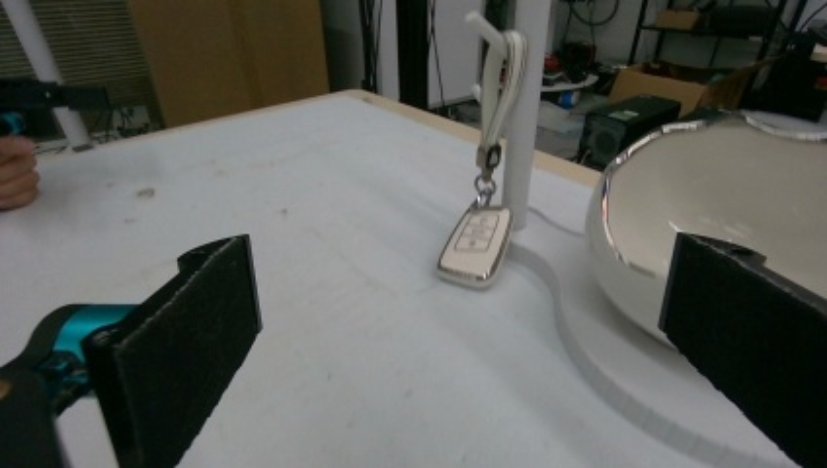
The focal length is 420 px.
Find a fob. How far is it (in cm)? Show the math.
Pixel: (472, 256)
Opposite edges: (453, 233), (504, 256)
Apparent size = sqrt((504 - 453)^2 + (256 - 233)^2) = 56 px
True size ≈ 4.3 cm
Depth = focal length * true size / apparent size = 420 * 4.3 / 56 = 32.2 cm
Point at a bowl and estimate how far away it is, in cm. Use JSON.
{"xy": [722, 178], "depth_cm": 24.1}
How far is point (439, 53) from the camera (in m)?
2.153
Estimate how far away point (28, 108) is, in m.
0.366
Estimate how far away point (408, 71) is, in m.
1.299
